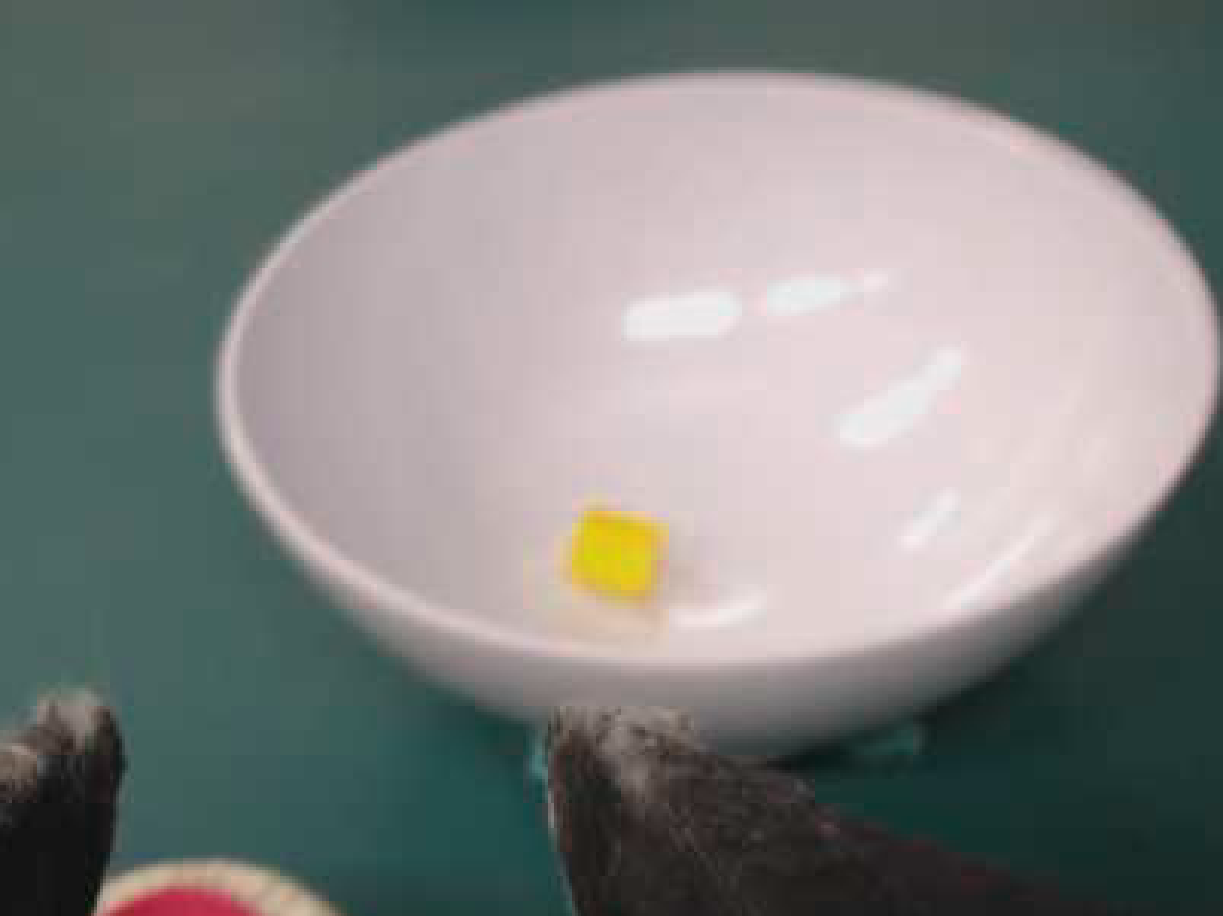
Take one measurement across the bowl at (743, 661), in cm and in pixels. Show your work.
Real size ~ 15.0 cm
Edge pixels: (227, 329), (1183, 475)
Size in pixels = sqrt((1183 - 227)**2 + (475 - 329)**2) = 967 px
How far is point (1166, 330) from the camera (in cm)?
30.1
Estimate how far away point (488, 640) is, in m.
0.271
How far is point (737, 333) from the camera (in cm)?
37.7
